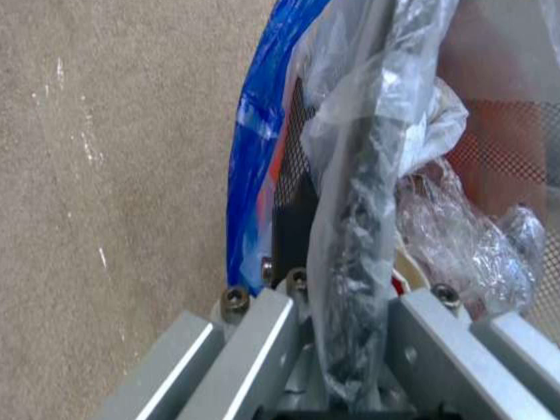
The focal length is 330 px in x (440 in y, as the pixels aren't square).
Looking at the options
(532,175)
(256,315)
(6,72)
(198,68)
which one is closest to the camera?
(256,315)

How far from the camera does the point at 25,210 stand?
29.5cm

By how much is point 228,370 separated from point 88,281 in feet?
0.978

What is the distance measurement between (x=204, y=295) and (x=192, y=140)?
0.131m

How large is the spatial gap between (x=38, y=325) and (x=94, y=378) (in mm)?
62

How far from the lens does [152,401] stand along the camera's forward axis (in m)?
0.065

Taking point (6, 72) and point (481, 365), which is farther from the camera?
point (6, 72)

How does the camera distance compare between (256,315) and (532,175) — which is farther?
(532,175)

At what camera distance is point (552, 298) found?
19.6cm

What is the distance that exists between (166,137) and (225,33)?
0.120m

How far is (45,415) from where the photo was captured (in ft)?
0.974

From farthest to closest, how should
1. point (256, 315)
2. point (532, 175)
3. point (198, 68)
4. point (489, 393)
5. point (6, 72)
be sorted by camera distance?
point (198, 68), point (6, 72), point (532, 175), point (256, 315), point (489, 393)

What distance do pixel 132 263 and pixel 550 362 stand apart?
335 mm

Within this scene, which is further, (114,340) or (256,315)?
(114,340)

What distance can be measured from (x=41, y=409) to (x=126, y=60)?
0.259m

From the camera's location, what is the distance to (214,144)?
0.372m

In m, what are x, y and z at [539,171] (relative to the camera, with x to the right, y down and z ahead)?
(0.166, -0.019, 0.204)

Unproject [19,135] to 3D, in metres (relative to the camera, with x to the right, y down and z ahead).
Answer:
(-0.237, -0.051, 0.295)

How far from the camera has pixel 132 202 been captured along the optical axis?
0.333m

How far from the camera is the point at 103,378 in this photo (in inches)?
12.58

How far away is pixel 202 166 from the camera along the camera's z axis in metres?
0.365

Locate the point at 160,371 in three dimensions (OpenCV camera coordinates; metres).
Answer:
(-0.026, 0.026, 0.071)

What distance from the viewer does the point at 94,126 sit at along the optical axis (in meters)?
0.320
